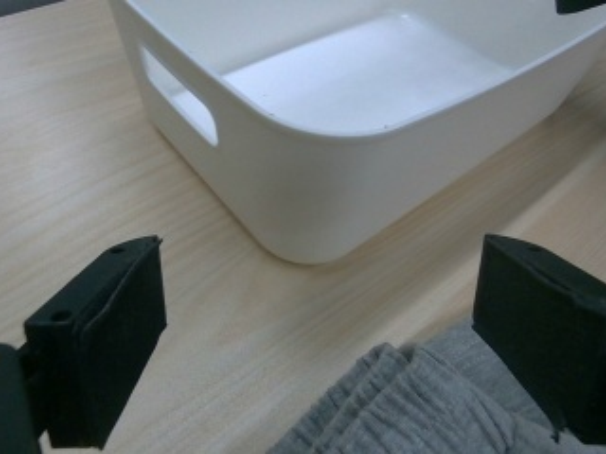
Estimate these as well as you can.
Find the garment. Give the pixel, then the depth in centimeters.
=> 417,405, 13.8cm
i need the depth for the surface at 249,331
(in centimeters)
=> 19.0
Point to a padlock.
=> not visible
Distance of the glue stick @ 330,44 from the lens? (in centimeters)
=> no glue stick in this image
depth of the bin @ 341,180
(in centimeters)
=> 15.2
